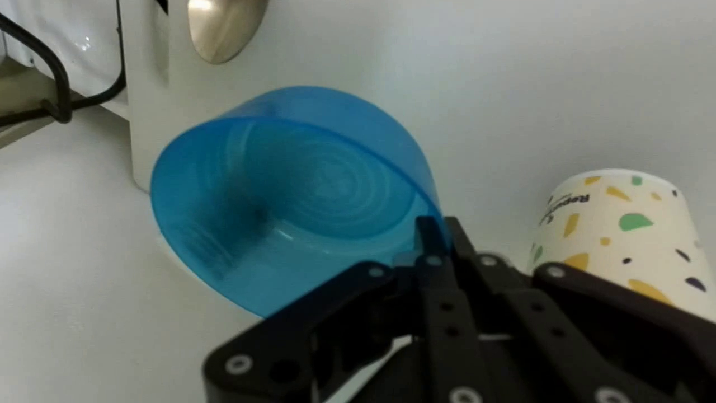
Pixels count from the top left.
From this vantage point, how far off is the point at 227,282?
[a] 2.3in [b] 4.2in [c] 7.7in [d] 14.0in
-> c
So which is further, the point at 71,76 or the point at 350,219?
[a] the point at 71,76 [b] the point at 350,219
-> a
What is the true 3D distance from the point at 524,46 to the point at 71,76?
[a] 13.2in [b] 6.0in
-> a
